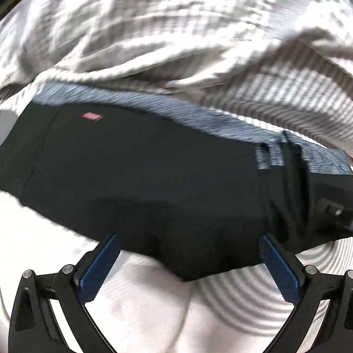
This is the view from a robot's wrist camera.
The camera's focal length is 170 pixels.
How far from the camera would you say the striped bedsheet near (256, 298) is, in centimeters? around 15.4 cm
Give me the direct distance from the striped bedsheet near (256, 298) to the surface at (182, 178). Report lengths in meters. around 0.184 m
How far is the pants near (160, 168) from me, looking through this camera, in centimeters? around 18.7 cm
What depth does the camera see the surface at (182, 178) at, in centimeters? around 18.8 cm
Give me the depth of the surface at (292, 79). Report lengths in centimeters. around 17.0 cm
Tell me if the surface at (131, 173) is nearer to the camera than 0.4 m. yes
